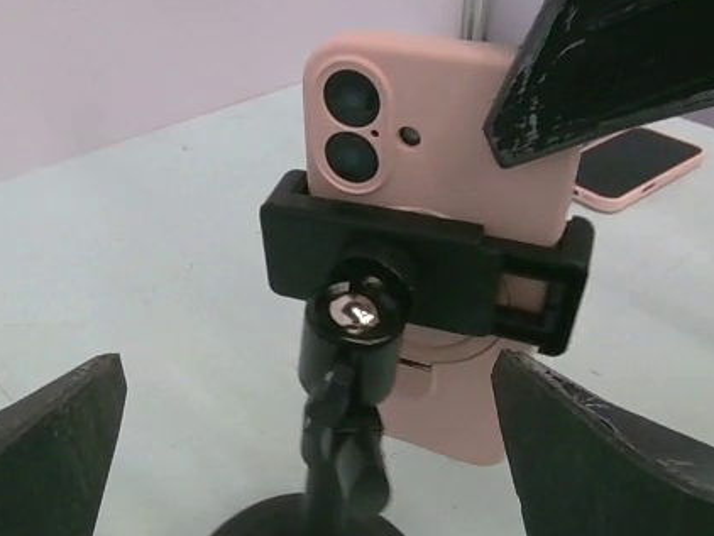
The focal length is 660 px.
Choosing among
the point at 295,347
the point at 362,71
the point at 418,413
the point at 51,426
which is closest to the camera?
the point at 51,426

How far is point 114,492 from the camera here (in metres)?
0.33

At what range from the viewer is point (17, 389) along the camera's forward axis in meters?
0.39

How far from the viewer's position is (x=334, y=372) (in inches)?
6.69

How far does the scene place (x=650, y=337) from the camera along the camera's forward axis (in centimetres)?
43.2

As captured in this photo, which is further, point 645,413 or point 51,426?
point 645,413

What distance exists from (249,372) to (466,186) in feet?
0.83

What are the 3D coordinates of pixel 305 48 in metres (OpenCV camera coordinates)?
(-0.060, -0.253, 0.758)

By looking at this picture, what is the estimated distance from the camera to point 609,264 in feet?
1.62

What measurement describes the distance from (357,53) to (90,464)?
11.8 cm

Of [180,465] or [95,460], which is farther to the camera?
[180,465]

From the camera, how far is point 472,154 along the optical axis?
0.18 metres

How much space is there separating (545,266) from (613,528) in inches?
4.00

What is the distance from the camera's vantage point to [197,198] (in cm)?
56.8

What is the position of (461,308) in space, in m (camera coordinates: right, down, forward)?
(0.030, 0.012, 0.194)

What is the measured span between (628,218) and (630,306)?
11.4cm

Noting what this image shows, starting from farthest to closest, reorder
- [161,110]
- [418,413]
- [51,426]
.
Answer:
[161,110] > [418,413] > [51,426]

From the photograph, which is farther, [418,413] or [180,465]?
[180,465]

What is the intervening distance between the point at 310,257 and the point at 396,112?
0.05m

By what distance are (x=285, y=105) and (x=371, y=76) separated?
570mm

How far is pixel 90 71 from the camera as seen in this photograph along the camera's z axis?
60.2cm

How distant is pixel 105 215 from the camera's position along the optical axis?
1.795ft

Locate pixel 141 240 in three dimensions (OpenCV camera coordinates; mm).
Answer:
(-172, -22, 517)
